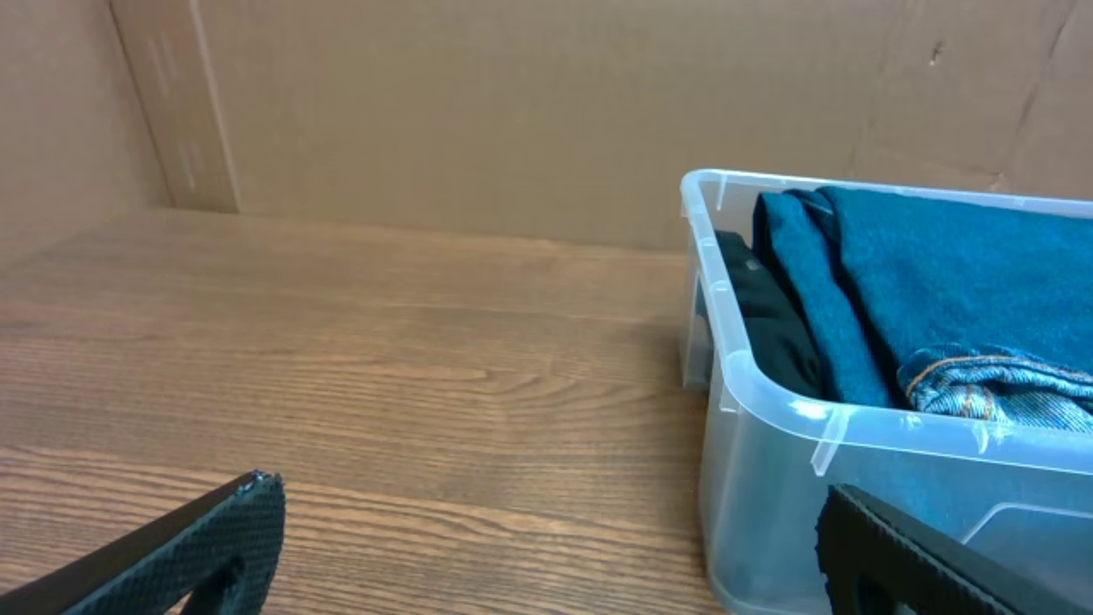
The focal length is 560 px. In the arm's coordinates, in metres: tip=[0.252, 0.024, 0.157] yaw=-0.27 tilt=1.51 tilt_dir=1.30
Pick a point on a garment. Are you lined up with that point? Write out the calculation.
Garment: pixel (943, 287)
Spot straight below the gripper: below the image
Offset right in the image ≈ 0.200 m
Offset up in the image ≈ 0.178 m
Image right, in the arm's axes = (cos(yaw), sin(yaw)) = (cos(-0.27), sin(-0.27)) = (0.964, -0.267)
Image up, in the arm's axes = (-sin(yaw), cos(yaw)) = (0.267, 0.964)
Move = offset right × image right + offset up × image up = 0.200 × (0.964, -0.267) + 0.178 × (0.267, 0.964) = (0.240, 0.118) m
New position = tip + move = (0.252, 0.024) + (0.240, 0.118) = (0.492, 0.142) m
Length of the move = √(0.240² + 0.118²) = 0.267 m
Lined up (within 0.02 m)? 0.267 ≥ 0.02, so no
